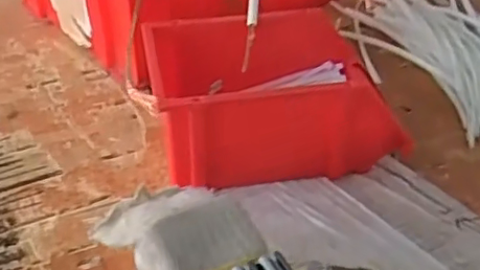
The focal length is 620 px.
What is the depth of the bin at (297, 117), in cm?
64.6
